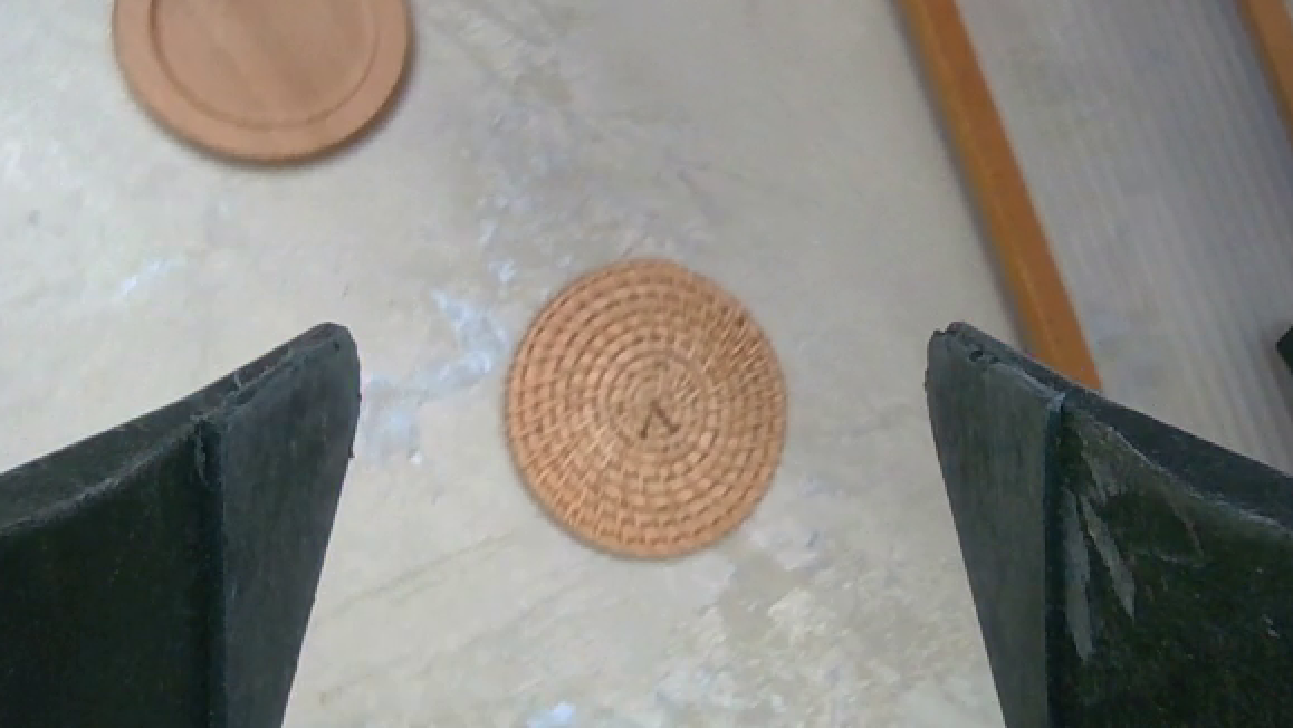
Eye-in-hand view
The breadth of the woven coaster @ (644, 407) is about 99 millimetres.
